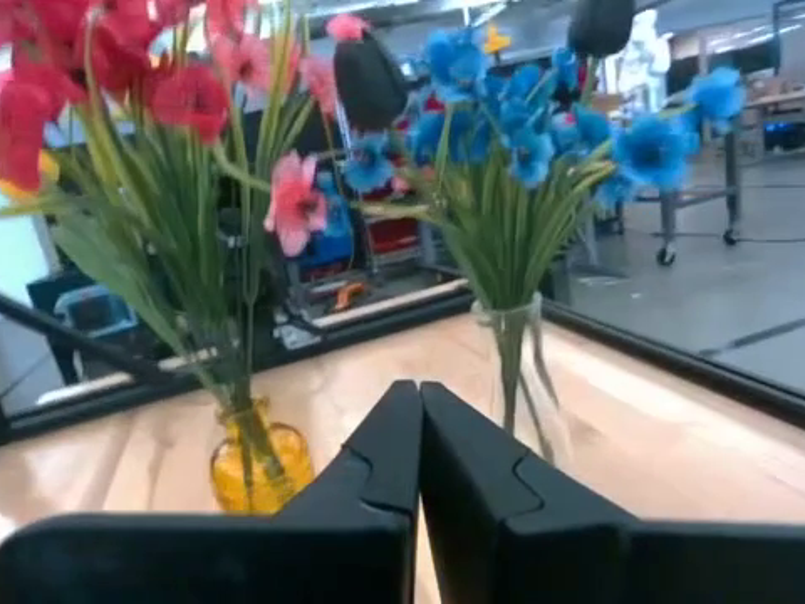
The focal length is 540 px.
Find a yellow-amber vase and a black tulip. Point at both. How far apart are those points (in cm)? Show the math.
Yellow-amber vase: at (280, 479), depth: about 32.4 cm
Black tulip: at (369, 78), depth: about 25.2 cm
Difference across the image: about 21.6 cm
Depth difference = 32.4 - 25.2 = 7.2 cm
Distance = sqrt(difference across the image^2 + depth difference^2) = sqrt(21.6^2 + 7.2^2) = 22.8 cm
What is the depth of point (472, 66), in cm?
28.8
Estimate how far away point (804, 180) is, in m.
4.648
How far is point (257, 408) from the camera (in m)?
0.325
